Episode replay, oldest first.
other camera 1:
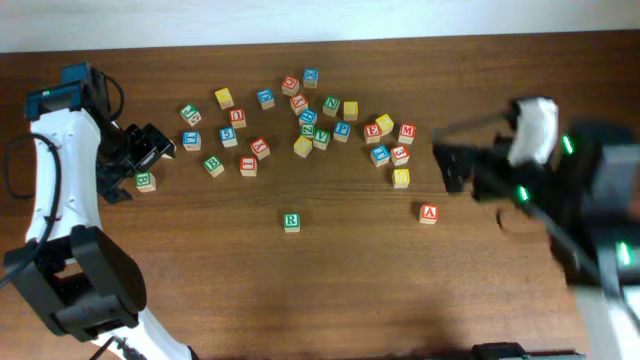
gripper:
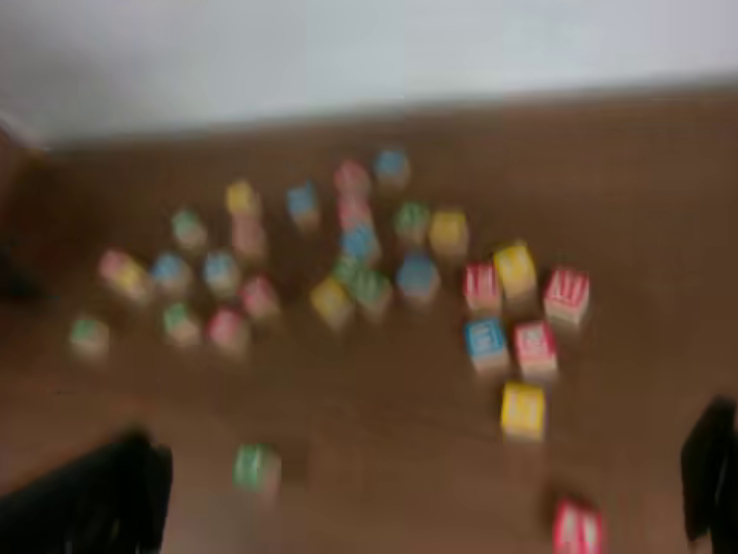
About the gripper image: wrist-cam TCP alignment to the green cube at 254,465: Left 13.3 centimeters and down 27.1 centimeters.
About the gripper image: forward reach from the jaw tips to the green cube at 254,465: 26.4 centimeters.
